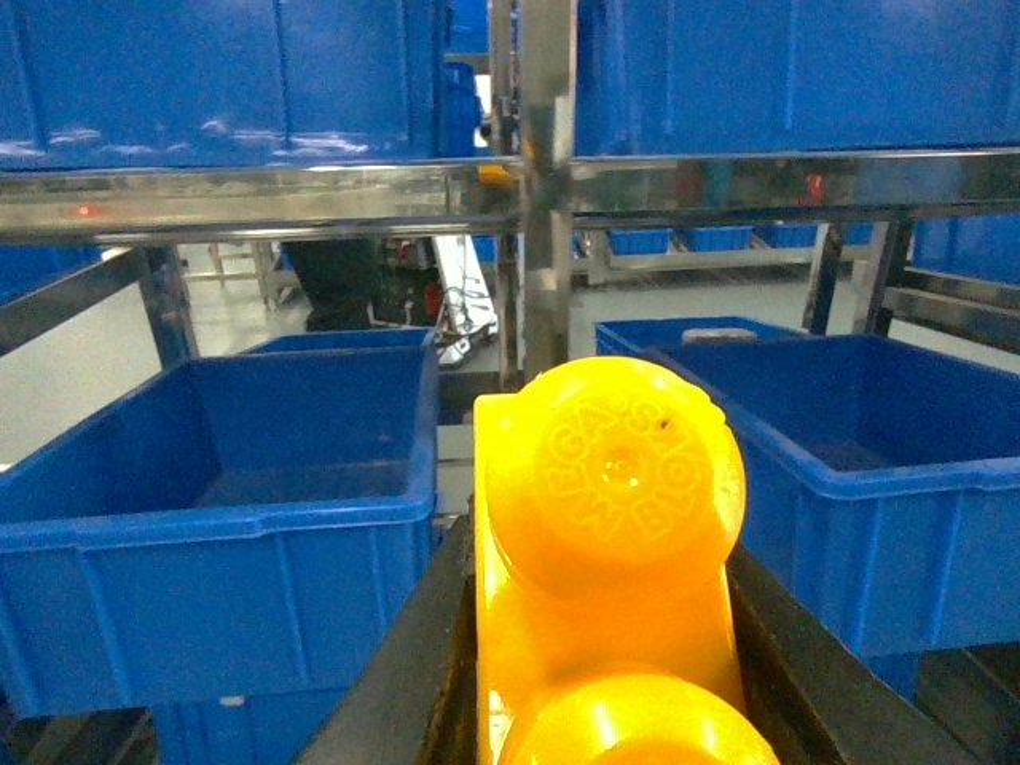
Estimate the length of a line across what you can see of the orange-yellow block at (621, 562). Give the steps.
True span ~ 2.8 cm
Edge pixels: (474, 565), (727, 560)
Span in the image = sqrt((727 - 474)**2 + (565 - 560)**2) = 253 px
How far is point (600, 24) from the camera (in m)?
0.525
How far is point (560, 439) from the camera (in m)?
0.065
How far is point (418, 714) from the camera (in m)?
0.061
